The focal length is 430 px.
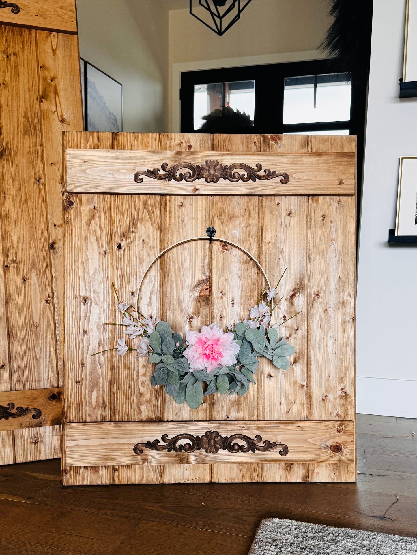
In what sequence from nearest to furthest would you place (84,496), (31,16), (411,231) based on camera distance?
(84,496) → (31,16) → (411,231)

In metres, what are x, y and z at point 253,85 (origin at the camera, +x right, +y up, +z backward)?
(0.38, 1.62, -3.65)

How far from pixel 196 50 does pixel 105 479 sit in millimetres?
3581

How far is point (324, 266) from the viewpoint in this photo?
1.31 metres

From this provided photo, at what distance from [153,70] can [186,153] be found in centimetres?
269

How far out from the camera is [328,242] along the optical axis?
4.30 feet

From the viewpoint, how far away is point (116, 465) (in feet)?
4.13

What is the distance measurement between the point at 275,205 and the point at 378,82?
908mm

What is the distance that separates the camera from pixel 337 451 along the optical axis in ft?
4.22

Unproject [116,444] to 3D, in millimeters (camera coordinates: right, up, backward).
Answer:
(-268, -487, -1265)

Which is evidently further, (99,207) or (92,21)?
(92,21)

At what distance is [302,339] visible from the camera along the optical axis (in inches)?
51.4

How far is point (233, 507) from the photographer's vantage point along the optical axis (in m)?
1.14

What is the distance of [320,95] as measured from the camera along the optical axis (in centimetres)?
347

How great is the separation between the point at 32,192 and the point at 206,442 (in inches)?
38.1

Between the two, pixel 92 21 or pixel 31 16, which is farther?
pixel 92 21

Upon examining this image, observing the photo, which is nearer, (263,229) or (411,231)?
(263,229)

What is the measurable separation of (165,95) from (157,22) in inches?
22.0

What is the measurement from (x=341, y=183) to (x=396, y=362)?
0.91 metres

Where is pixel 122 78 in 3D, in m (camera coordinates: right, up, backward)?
(-0.61, 1.41, -3.09)

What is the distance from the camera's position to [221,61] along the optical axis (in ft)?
12.0

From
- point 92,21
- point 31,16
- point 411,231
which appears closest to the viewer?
point 31,16

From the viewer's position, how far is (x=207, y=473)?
1275 millimetres
